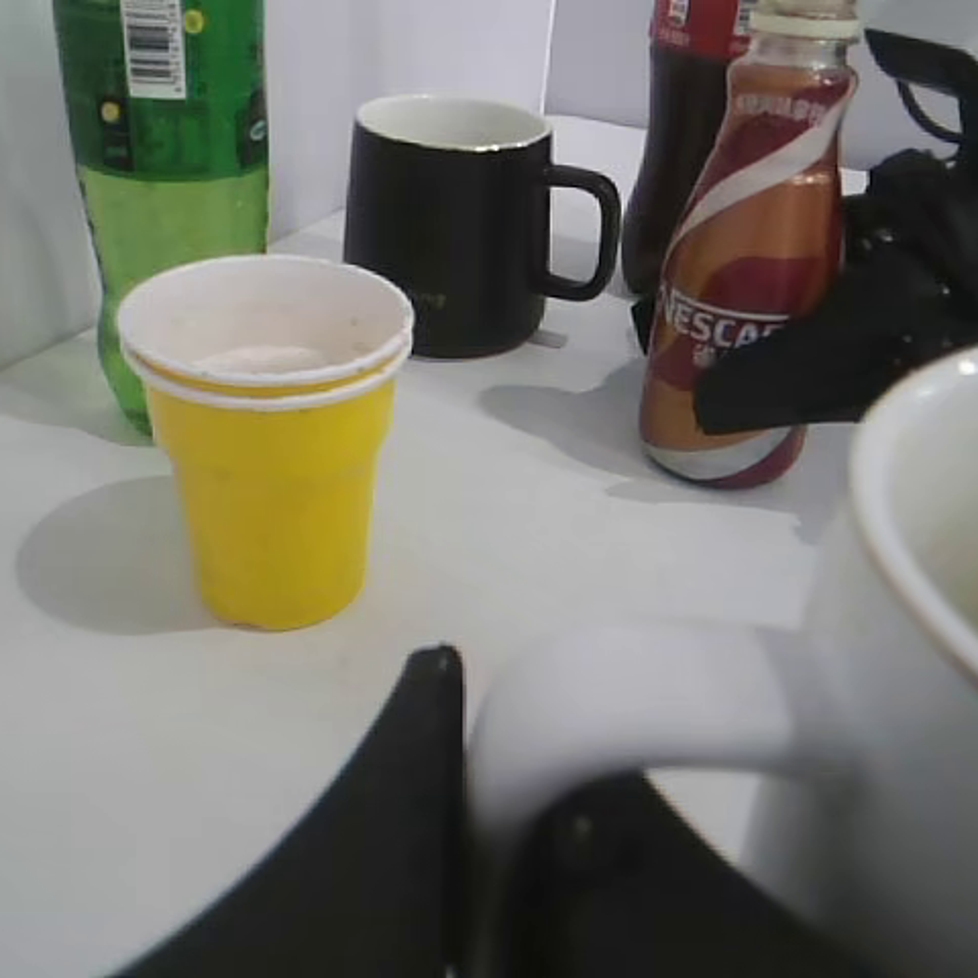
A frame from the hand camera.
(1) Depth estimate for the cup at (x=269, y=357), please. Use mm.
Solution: That's 283 mm.
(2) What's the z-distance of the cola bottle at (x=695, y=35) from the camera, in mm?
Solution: Approximately 412 mm.
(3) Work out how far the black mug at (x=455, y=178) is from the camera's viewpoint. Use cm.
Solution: Its depth is about 37.5 cm.
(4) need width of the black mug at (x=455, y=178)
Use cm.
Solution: Probably around 10.8 cm.
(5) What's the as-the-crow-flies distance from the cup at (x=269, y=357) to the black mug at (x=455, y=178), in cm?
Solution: 13.0 cm
